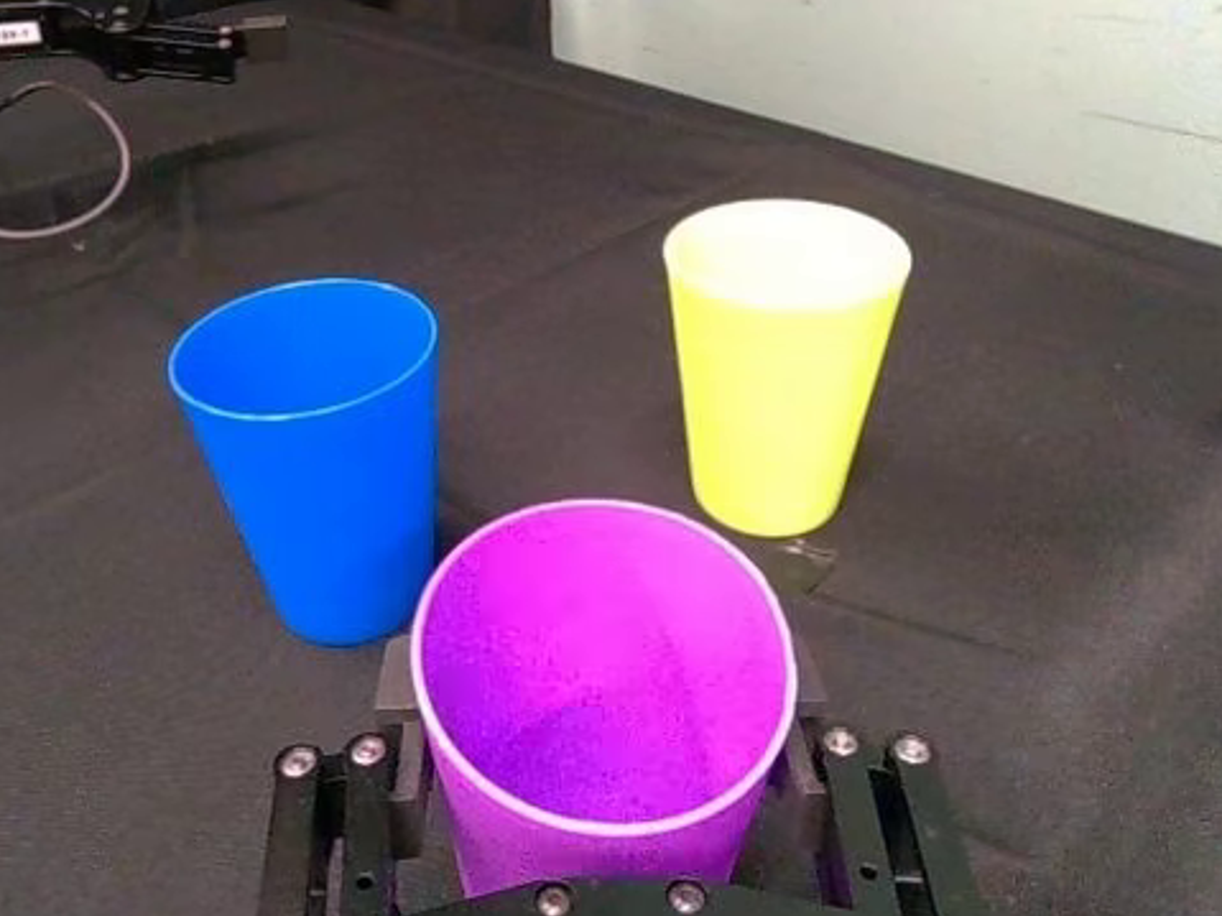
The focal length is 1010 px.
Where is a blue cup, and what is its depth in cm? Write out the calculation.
Position in the image: (302, 384)
Edge pixels: (303, 281), (303, 636)
Size in pixels = 636 − 281 = 355 px
Physical size ≈ 9.3 cm
Distance = focal length × physical size / size in pixels = 1010 × 9.3 / 355 = 26.5 cm
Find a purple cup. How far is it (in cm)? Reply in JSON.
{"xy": [603, 651], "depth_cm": 18.7}
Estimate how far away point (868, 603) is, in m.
0.267
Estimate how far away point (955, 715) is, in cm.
23.6
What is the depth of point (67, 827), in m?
0.224
